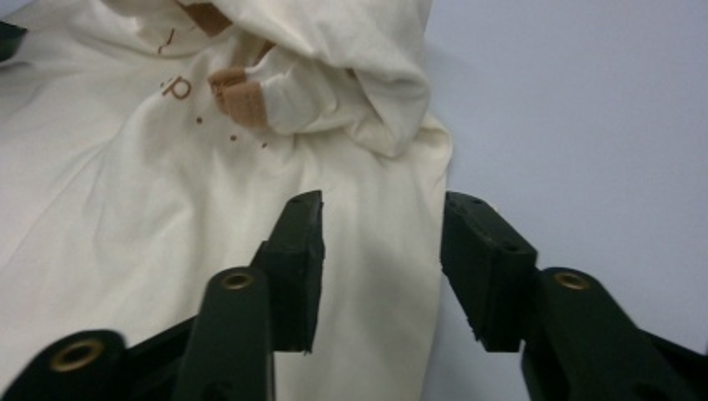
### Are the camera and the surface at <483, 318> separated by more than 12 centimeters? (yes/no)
no

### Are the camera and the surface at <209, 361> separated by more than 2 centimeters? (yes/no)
yes

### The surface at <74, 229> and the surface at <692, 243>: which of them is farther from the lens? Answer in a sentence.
That would be the surface at <692, 243>.

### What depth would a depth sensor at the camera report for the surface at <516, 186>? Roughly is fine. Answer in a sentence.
I'd say 15 centimeters.

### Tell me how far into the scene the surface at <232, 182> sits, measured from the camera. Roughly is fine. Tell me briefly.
12 centimeters from the camera.

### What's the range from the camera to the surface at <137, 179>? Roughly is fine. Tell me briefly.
Depth: 12 centimeters.

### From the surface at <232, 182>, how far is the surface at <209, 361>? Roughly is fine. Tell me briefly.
About 8 centimeters, straight-line.

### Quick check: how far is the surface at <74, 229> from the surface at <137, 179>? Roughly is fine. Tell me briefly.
About 2 centimeters, straight-line.

